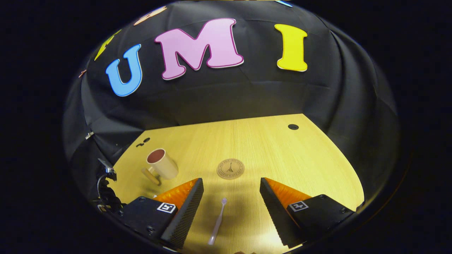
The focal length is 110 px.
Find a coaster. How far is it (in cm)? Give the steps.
Location: (230, 168)
Edge pixels: (216, 168), (244, 168)
Size in pixels = 244 - 216 = 28 px
True size ≈ 9.1 cm
Depth = focal length * true size / size in pixels = 110 * 9.1 / 28 = 35.8 cm
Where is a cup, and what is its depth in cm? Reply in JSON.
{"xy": [160, 164], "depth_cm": 28.9}
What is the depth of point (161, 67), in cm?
37.2
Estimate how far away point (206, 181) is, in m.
0.316
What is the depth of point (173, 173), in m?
0.336
